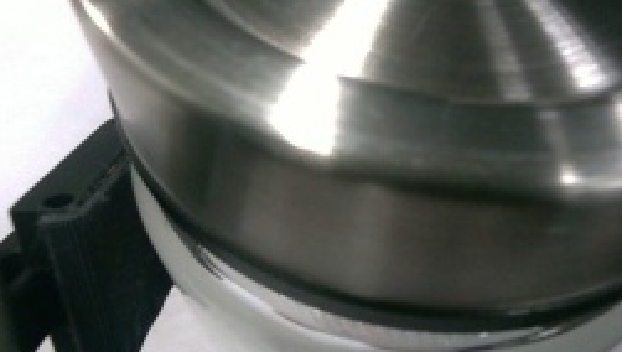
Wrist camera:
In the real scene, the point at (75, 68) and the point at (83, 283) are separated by 22.9cm, point to point.
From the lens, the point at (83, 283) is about 7.7cm away.
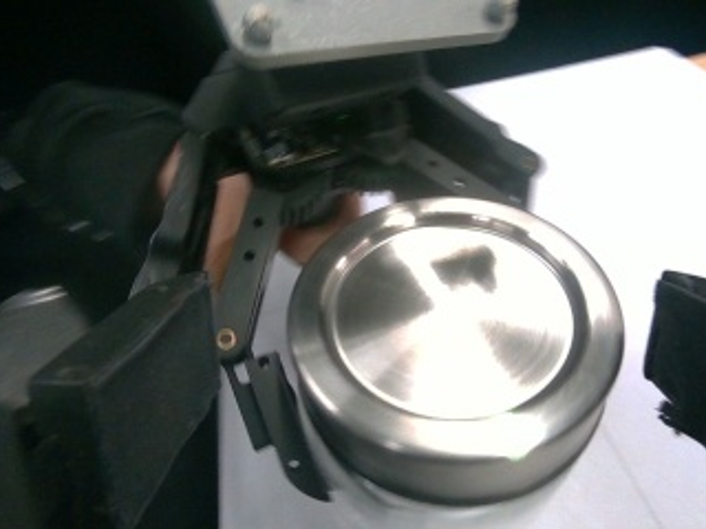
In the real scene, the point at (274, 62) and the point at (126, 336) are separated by 5.8cm, point to point.
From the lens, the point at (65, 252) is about 31.8cm away.
